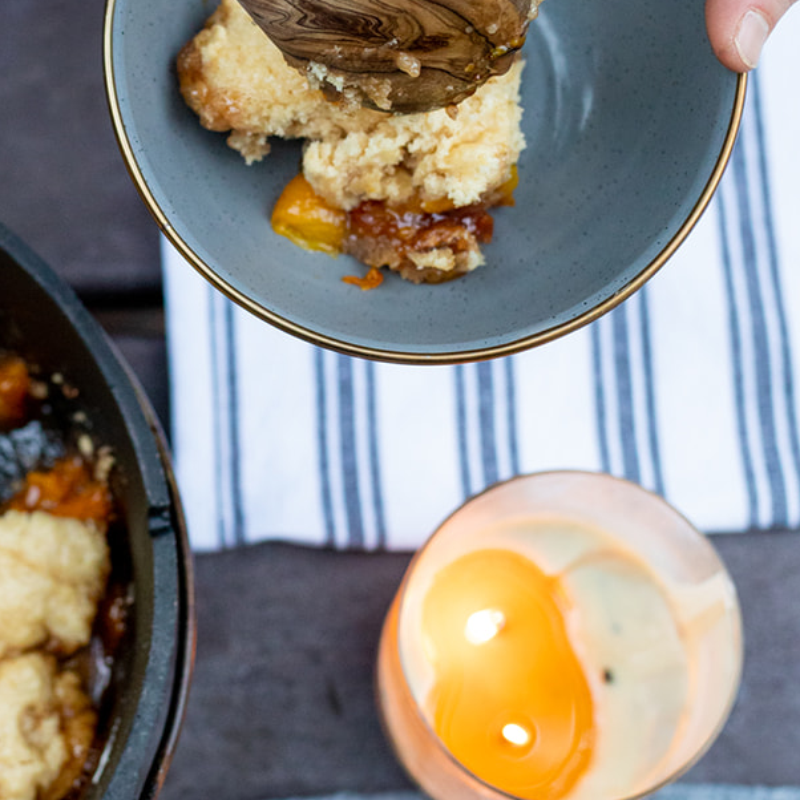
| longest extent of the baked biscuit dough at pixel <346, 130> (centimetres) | 8.9 |
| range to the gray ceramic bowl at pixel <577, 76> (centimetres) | 55.4 |
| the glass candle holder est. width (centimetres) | 9.8 |
